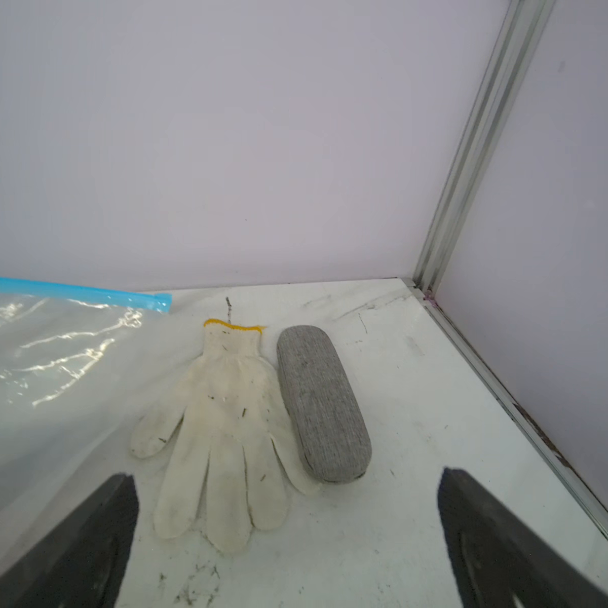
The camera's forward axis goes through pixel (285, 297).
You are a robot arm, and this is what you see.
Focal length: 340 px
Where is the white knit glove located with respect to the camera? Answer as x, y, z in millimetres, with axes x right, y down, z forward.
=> (-54, 94, 326)
